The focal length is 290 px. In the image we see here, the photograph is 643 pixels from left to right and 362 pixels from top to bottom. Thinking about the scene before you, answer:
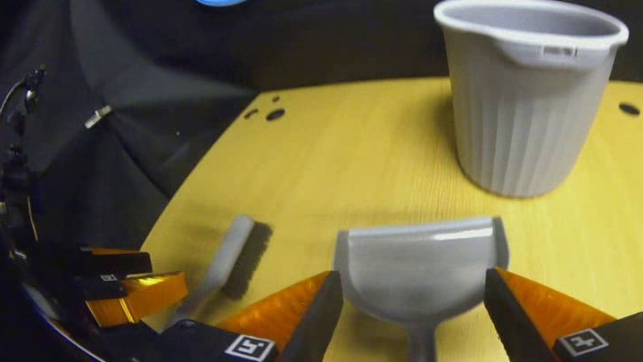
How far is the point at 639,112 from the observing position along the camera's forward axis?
0.749 ft

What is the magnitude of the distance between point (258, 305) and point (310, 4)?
558mm

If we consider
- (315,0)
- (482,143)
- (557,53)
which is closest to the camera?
(557,53)

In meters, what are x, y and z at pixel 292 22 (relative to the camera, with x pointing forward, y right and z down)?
(0.510, -0.084, -0.364)

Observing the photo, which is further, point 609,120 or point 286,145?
point 286,145

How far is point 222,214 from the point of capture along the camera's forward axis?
44.4 cm

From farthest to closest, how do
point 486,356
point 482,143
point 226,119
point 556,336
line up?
point 226,119
point 482,143
point 486,356
point 556,336

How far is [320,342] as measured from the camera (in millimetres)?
108

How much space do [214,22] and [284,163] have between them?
44.3 centimetres

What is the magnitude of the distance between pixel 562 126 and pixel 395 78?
1.443 ft

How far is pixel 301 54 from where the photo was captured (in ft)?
1.921

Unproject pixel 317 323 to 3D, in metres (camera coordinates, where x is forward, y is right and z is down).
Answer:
(0.110, -0.006, 0.069)

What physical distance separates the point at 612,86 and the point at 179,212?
874mm

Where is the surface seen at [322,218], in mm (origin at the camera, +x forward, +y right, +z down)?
(364, 0, 55)

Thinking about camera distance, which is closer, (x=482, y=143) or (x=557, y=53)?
(x=557, y=53)

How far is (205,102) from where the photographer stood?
2.577 ft

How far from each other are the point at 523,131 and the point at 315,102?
0.474m

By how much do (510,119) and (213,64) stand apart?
73.7 cm

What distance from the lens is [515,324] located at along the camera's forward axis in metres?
0.082

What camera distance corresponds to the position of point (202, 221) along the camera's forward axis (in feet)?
1.470

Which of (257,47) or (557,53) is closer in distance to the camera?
(557,53)

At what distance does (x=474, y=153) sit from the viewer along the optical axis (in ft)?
0.856

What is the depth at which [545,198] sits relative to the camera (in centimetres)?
24.2
